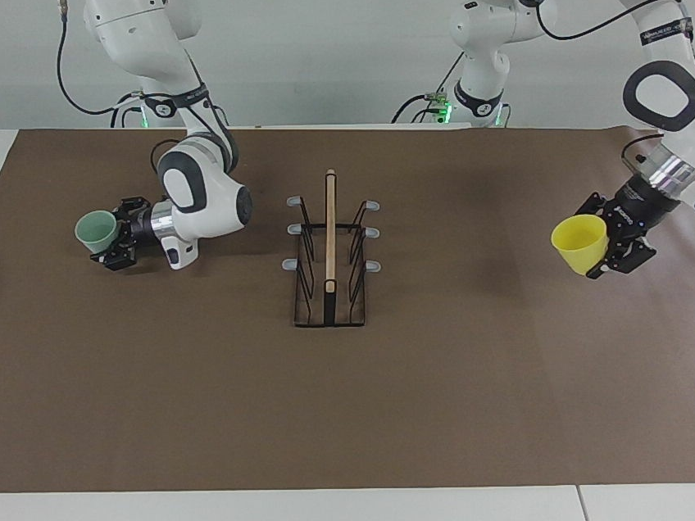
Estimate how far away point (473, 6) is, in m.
1.10
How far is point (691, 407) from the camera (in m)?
0.87
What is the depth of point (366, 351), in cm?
91.7
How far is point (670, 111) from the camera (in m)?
0.69
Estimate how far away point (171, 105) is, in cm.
127.5
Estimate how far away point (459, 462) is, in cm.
80.9
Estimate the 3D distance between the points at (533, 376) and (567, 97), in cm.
150.0
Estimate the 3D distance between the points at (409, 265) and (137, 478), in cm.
60.9
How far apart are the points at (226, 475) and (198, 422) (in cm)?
9.9
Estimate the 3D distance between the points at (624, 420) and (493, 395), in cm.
21.9
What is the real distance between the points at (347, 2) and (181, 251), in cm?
111.0
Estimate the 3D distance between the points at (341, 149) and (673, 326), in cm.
77.0
